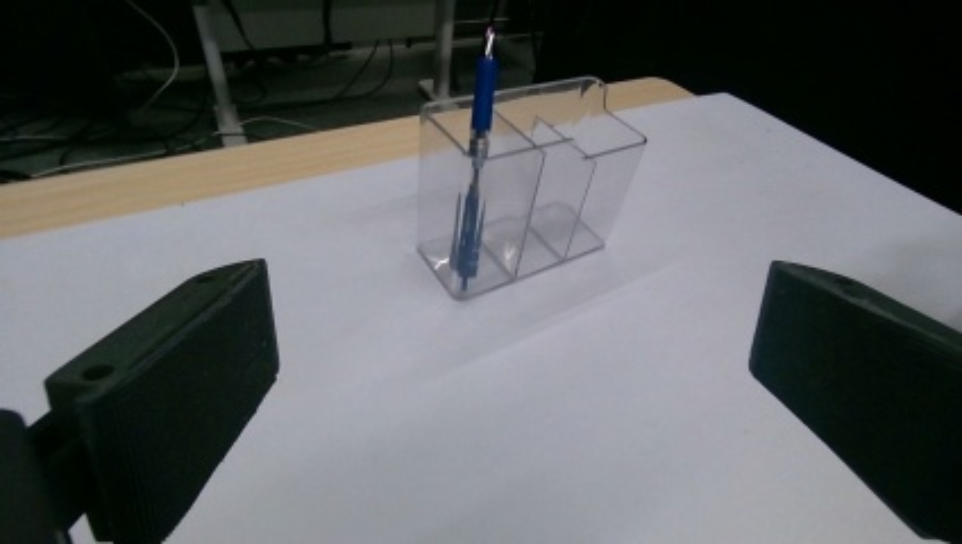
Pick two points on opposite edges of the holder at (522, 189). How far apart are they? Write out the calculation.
True span ≈ 13.6 cm
Opposite edges: (418, 205), (635, 169)
Span in the image = √((635 - 418)² + (205 - 169)²) = 220 px
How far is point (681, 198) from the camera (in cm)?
41.9
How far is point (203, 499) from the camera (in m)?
0.207
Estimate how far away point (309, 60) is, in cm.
200.3
